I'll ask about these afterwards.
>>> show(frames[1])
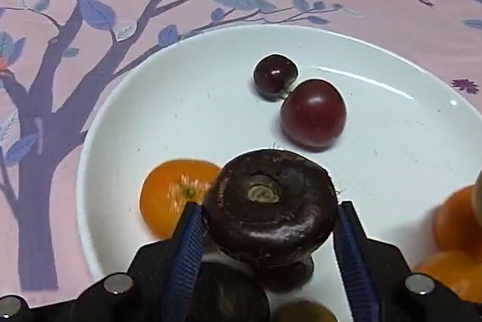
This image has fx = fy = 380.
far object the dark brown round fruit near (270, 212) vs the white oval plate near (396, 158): white oval plate
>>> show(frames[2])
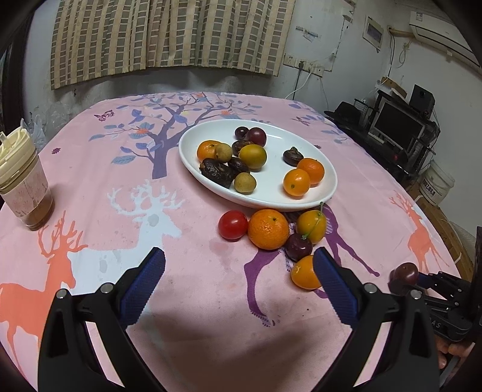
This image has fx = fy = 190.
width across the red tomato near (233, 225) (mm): 32
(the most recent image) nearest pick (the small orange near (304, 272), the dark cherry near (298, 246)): small orange
